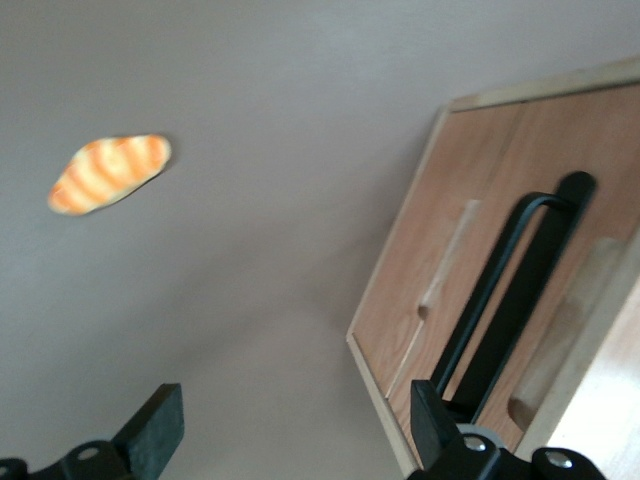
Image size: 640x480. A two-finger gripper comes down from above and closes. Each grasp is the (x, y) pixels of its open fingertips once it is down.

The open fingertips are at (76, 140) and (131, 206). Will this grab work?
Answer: Yes

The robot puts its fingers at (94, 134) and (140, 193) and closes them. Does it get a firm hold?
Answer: Yes

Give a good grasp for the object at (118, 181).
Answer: [[83, 135], [137, 201]]

